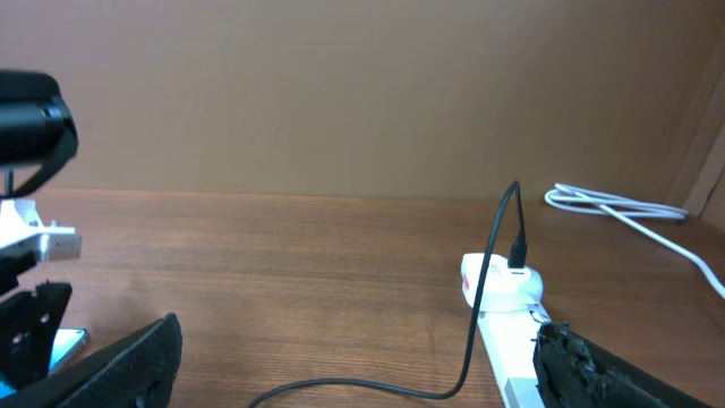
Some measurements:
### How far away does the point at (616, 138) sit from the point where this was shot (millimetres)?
603 mm

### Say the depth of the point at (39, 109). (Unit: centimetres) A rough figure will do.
25 cm

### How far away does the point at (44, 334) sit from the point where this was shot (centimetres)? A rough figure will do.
26 cm

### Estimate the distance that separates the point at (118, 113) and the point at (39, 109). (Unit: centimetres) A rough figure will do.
39 cm

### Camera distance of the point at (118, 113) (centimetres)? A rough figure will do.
60 cm

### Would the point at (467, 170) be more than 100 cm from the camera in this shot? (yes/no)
No

